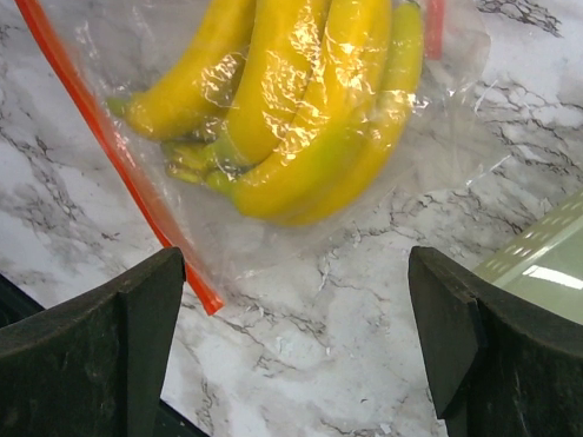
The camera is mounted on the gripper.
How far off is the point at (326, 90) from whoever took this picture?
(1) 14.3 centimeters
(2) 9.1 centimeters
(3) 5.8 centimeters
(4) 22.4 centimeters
4
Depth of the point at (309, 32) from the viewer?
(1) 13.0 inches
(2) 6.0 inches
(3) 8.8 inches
3
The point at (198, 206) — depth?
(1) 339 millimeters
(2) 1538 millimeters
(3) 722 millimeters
1
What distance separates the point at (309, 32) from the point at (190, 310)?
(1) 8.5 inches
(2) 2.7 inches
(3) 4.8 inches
1
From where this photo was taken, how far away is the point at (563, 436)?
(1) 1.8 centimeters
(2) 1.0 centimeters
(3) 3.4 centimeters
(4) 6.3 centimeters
4
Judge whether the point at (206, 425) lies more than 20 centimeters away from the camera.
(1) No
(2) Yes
2
